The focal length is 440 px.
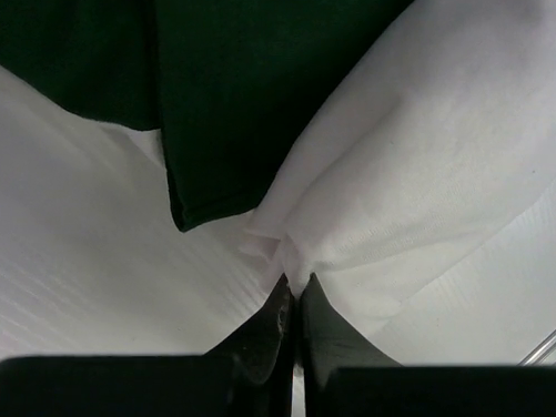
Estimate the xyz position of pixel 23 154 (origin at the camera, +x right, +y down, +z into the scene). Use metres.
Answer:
(-0.082, -0.017, 0.144)

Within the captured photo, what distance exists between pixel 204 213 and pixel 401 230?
0.075m

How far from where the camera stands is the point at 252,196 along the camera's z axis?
0.177 meters

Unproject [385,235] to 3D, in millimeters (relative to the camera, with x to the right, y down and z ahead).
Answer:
(35, 9, 138)

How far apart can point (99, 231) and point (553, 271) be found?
12.08 inches

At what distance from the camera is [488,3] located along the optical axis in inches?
5.20

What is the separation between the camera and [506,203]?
0.488ft

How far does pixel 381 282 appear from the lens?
0.525 ft

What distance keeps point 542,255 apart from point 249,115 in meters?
0.243

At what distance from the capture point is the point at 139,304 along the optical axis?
0.182 metres

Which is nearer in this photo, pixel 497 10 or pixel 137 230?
pixel 497 10

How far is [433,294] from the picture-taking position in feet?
0.851

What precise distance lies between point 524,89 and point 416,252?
0.063 m

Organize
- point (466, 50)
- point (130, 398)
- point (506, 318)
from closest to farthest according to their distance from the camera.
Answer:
1. point (130, 398)
2. point (466, 50)
3. point (506, 318)

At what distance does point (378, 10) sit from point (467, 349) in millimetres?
246

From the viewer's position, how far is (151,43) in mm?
137

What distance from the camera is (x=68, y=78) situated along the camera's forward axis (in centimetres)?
13.6

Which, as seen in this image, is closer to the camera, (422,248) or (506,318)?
(422,248)

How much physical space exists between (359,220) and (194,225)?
0.070 metres

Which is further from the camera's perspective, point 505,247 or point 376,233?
point 505,247

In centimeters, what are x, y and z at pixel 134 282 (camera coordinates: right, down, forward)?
(-5.8, 3.0, 17.7)

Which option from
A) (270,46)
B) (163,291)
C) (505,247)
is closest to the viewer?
(270,46)

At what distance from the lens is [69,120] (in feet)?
0.477
